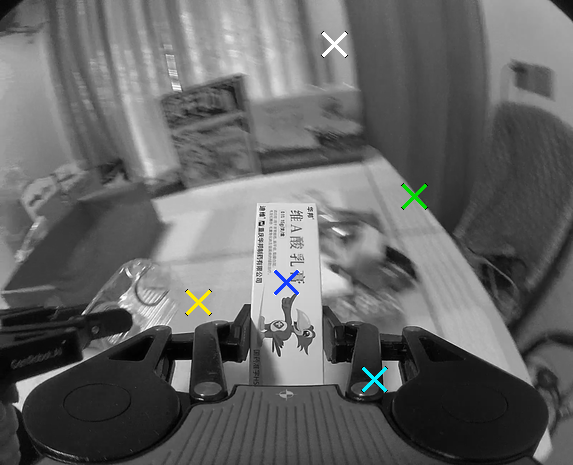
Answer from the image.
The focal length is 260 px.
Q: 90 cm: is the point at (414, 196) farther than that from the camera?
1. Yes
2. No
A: 2
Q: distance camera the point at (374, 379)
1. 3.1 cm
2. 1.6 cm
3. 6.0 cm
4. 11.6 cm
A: 3
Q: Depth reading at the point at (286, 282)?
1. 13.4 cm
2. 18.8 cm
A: 1
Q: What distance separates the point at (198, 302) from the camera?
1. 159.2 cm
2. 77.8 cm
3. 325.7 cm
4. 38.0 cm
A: 4
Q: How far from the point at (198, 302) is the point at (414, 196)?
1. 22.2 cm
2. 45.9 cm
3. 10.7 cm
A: 2
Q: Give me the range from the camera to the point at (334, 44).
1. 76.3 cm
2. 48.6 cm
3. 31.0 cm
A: 1
